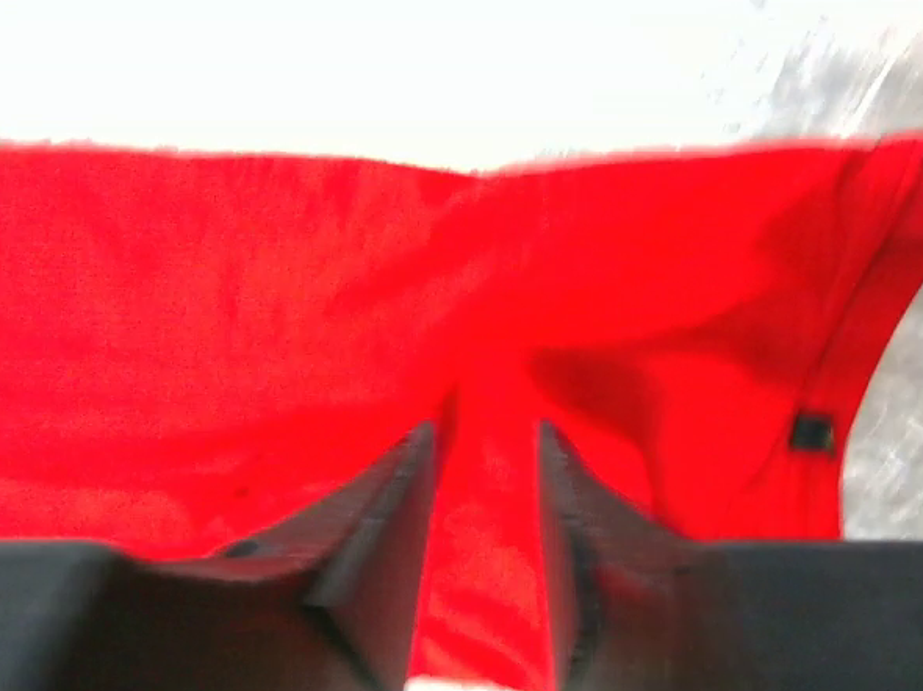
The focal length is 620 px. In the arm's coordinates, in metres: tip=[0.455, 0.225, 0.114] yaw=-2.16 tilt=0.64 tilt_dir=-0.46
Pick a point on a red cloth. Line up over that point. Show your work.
Red cloth: at (222, 329)
Going straight down, the gripper lands at: (518, 352)
Error right in the image ≈ -0.120 m
Error up in the image ≈ 0.007 m
Image right, in the arm's axes = (cos(yaw), sin(yaw)) = (cos(-2.16), sin(-2.16)) = (-0.556, -0.831)
Image up, in the arm's axes = (-sin(yaw), cos(yaw)) = (0.831, -0.556)
Move = error right × image right + error up × image up = -0.120 × (-0.556, -0.831) + 0.007 × (0.831, -0.556) = (0.073, 0.096) m
New position = tip + move = (0.455, 0.225) + (0.073, 0.096) = (0.528, 0.321) m
Length of the move = √(0.073² + 0.096²) = 0.121 m
Lined up before the move (within 0.02 m)? 0.121 ≥ 0.02, so no
